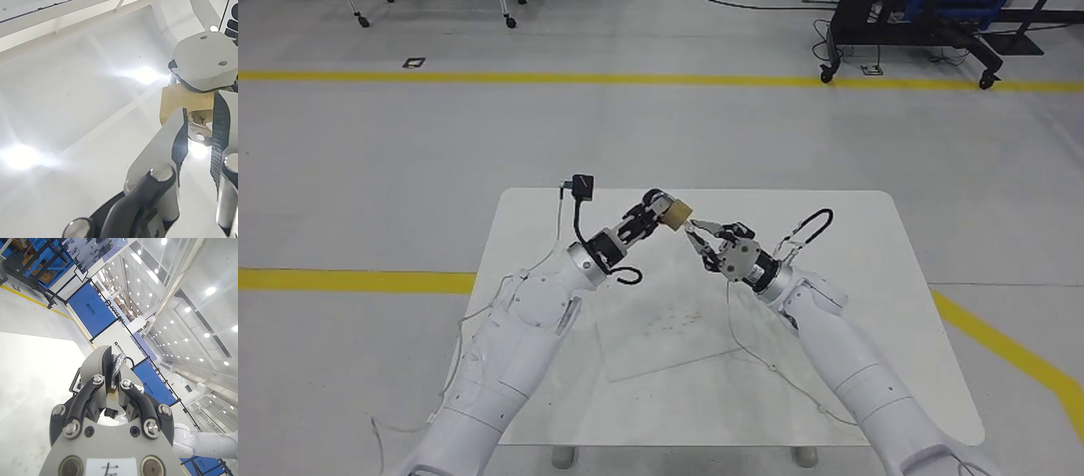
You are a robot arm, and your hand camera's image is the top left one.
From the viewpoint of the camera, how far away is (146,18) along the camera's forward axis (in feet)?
16.51

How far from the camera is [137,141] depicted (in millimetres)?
4867

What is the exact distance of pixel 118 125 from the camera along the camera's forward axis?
4.82 meters

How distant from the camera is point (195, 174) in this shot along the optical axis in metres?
4.85

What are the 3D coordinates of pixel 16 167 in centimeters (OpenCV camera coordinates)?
(-162.0, 76.1, 437.8)

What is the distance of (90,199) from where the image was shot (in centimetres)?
468.3

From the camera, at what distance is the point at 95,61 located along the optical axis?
188.28 inches

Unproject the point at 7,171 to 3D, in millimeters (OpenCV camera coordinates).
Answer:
(-1744, 820, 4328)

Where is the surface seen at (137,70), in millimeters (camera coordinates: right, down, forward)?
(399, -1042, 4958)

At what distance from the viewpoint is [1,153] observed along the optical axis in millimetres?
4319

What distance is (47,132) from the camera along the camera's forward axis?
4.55 m

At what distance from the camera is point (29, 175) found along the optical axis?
440.8 centimetres
